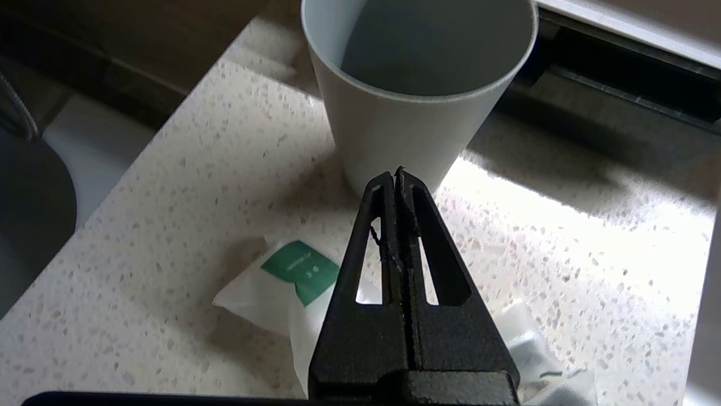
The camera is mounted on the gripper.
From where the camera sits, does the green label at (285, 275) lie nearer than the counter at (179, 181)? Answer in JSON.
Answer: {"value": true}
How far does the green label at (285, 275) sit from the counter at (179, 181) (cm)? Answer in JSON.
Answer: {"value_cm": 10.5}
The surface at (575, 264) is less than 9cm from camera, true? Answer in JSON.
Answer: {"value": false}
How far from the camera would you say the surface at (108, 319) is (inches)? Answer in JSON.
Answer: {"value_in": 7.7}
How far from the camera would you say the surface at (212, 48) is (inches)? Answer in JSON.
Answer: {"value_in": 16.0}
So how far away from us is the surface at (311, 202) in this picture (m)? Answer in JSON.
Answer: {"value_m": 0.218}
